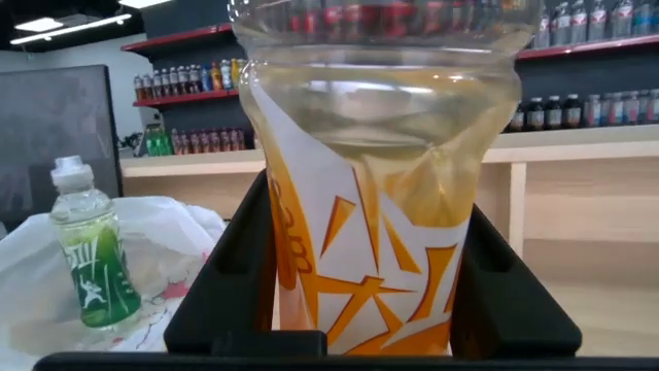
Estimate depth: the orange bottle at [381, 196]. 7.6 centimetres
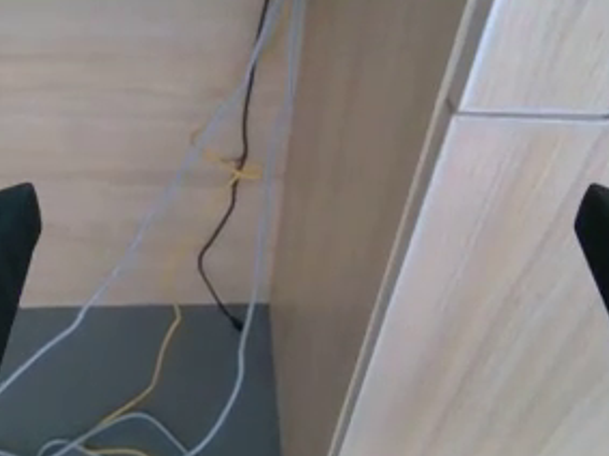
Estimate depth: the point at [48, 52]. 90.2 centimetres
